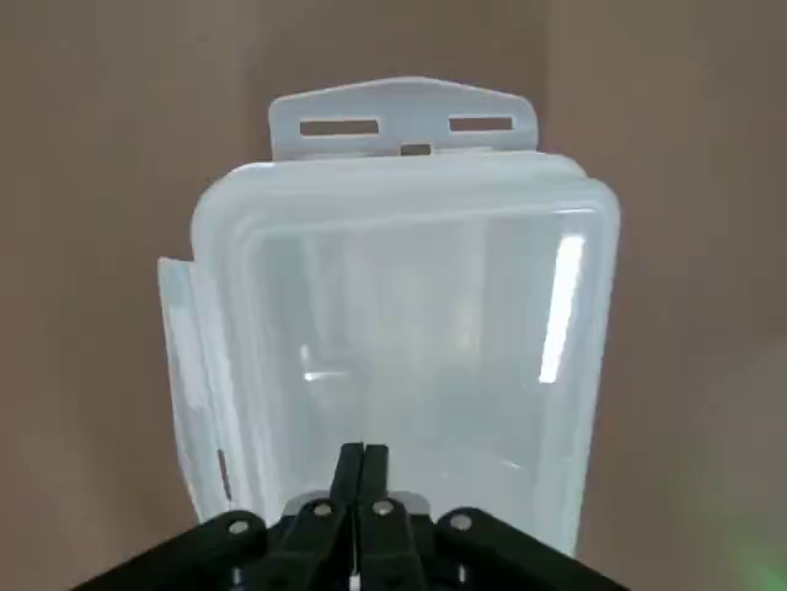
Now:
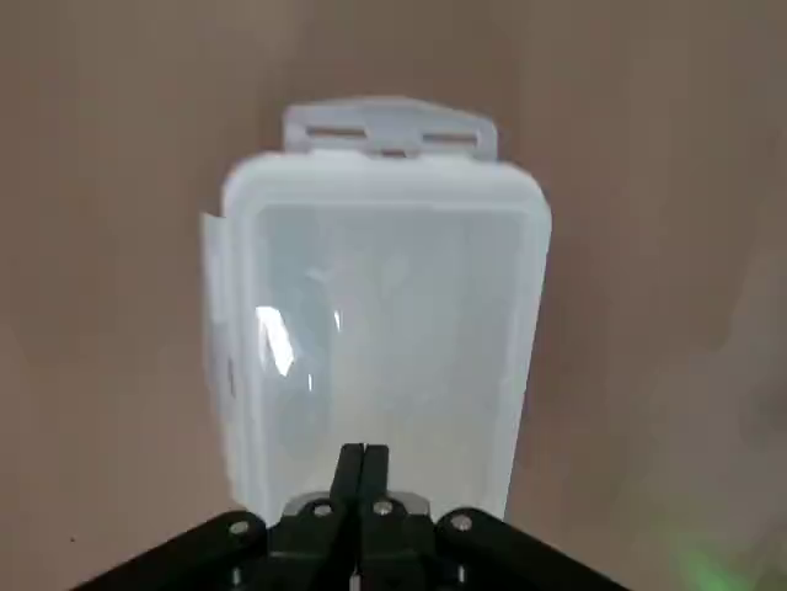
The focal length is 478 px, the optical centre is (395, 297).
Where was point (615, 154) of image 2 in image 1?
[665, 129]
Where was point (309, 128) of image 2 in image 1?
[304, 125]
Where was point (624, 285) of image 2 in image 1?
[681, 279]
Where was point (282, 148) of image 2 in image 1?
[270, 155]
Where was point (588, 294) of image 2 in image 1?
[640, 293]
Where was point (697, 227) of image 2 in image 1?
[766, 205]
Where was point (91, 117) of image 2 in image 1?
[55, 138]
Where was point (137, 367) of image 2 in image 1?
[137, 413]
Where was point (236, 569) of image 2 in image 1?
on the gripper
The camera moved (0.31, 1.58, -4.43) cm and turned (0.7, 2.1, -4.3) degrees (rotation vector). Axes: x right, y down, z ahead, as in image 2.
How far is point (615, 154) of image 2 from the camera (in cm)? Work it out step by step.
Match in image 1: (665, 129)
Lens distortion: small
With the camera's turn undone = (665, 129) rotated by (-0.7, -2.1, 4.3) degrees = (653, 158)
Parallax in x = 653 − 615 = 38 px
Pixels from centre = 653 − 395 = 258 px
Depth = (focal length × move right − pixels from centre × move ahead) / parallax = (478 × 0.31 − 258 × (-4.43)) / 38 = (148.18 − (-1142.94)) / 38 = 1291.12 / 38 = 34.0 cm
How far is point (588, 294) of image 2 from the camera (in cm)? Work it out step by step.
Match in image 1: (640, 293)
Lens distortion: small
With the camera's turn undone = (640, 293) rotated by (-0.7, -2.1, 4.3) degrees = (618, 316)
Parallax in x = 618 − 588 = 30 px
Pixels from centre = 618 − 395 = 223 px
Depth = (focal length × move right − pixels from centre × move ahead) / parallax = (478 × 0.31 − 223 × (-4.43)) / 30 = (148.18 − (-987.89)) / 30 = 1136.07 / 30 = 37.9 cm
